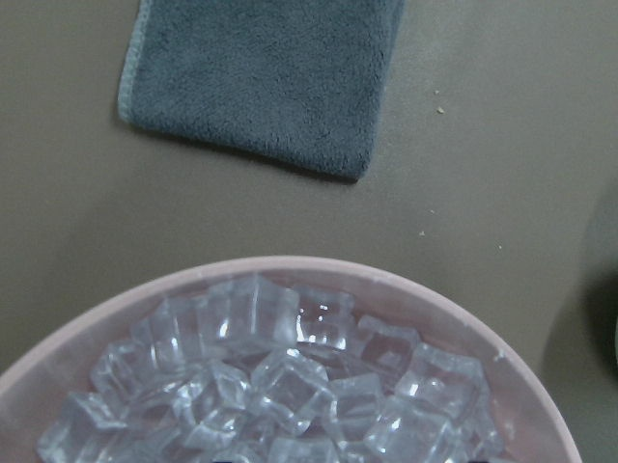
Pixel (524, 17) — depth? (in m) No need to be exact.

About 0.26 m.

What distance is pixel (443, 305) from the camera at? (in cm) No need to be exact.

I'd estimate 13 cm.

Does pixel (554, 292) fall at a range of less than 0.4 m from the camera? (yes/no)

yes

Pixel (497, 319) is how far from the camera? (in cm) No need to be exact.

Maybe 24 cm.

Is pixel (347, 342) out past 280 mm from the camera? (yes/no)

no

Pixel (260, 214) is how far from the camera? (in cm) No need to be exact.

Estimated at 22 cm.

